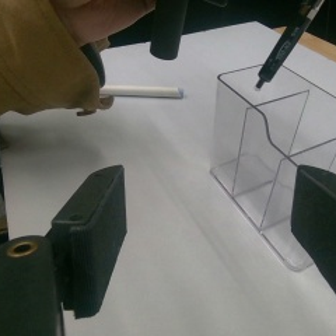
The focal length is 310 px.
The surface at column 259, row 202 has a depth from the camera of 23.3 cm.
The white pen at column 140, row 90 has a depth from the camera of 40.5 cm.
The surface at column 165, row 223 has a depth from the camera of 25.8 cm.
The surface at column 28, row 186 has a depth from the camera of 29.2 cm.
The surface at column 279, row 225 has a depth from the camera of 21.8 cm.
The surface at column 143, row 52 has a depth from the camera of 51.3 cm.
